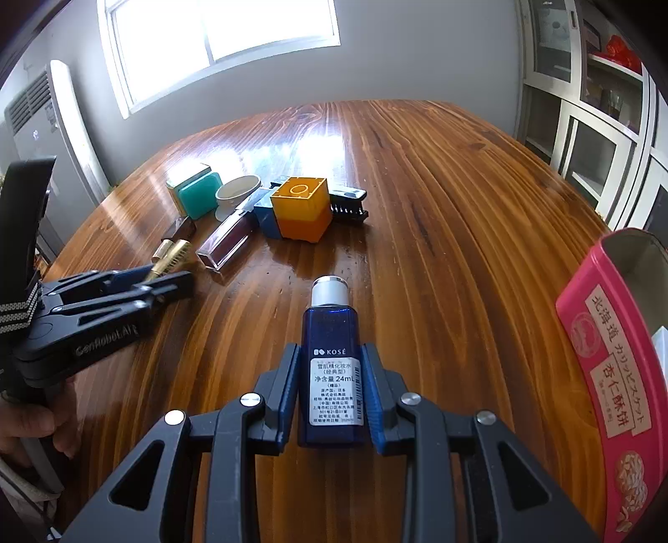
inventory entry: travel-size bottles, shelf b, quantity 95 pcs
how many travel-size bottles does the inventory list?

it lists 95 pcs.

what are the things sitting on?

a shiny brown wooden table

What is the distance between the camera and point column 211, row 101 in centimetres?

Point column 211, row 101 has a depth from the camera of 99.9 cm.

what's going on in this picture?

a black gripper is closing around a dark blue bottle with a silver cap, with another gripper, some colorful blocks and a pink box nearby.

